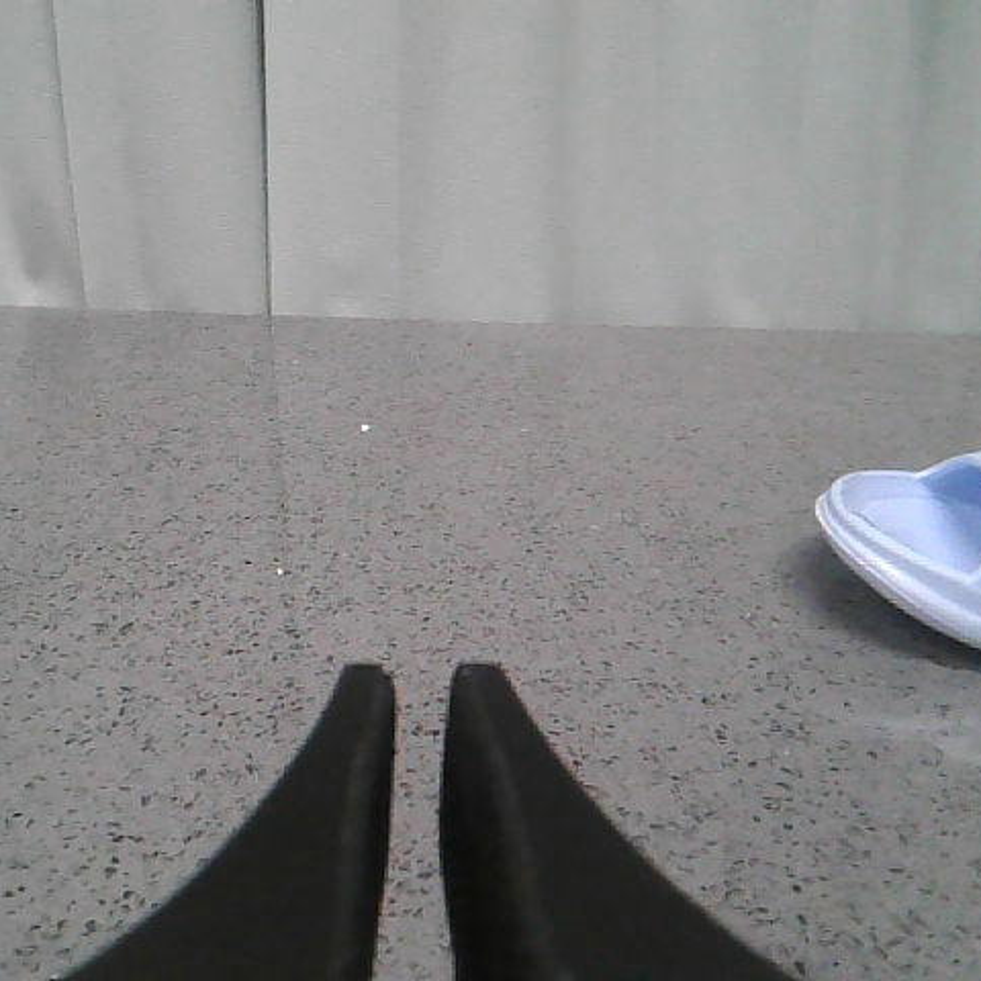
What lateral correction lines the TCP up with the slipper located at <965, 540>?
(A) left: 16.5 centimeters (B) right: 16.5 centimeters
(B)
Would moving the gripper 30 centimeters in its pointing direction leave it still before the slipper located at <965, 540>?
(A) No (B) Yes
(A)
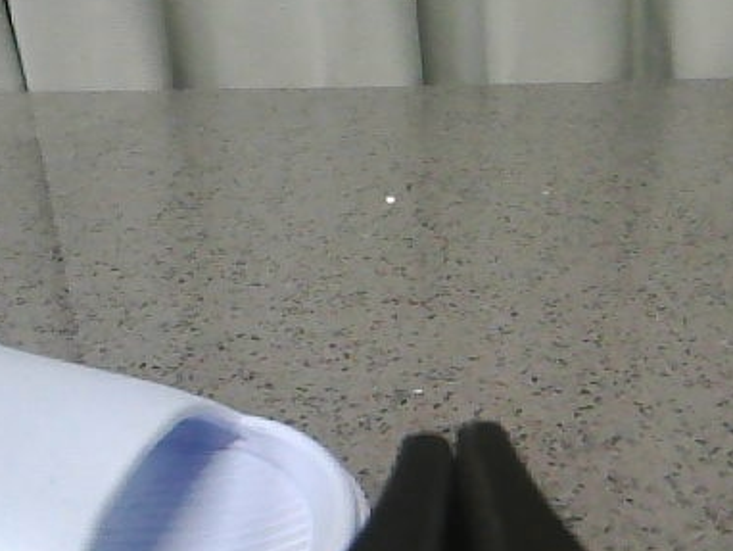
What lateral correction lines the TCP up with the slipper located at <75, 542>?
(A) right: 7.1 centimeters (B) left: 7.1 centimeters
(B)
Would moving the gripper 9 centimeters in its pointing direction leave it still before the slipper located at <75, 542>?
(A) No (B) Yes
(A)
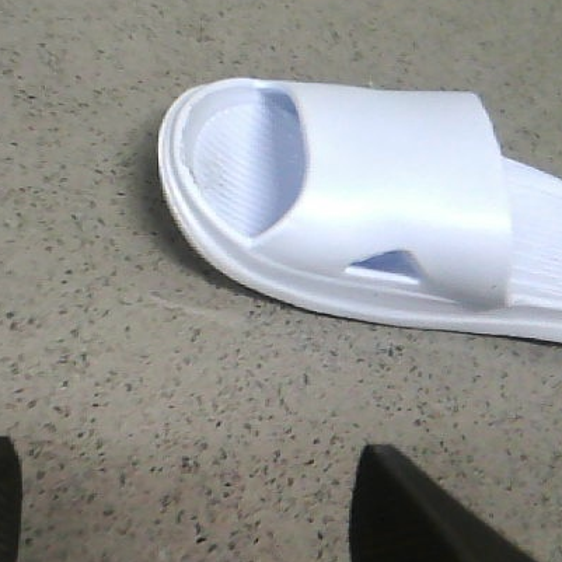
What lateral correction lines the TCP up with the slipper located at <353, 202>?
(A) right: 5.7 centimeters (B) left: 5.7 centimeters
(A)
Would moving the gripper 20 centimeters in its pointing direction leave it still before the slipper located at <353, 202>?
(A) Yes (B) No
(B)
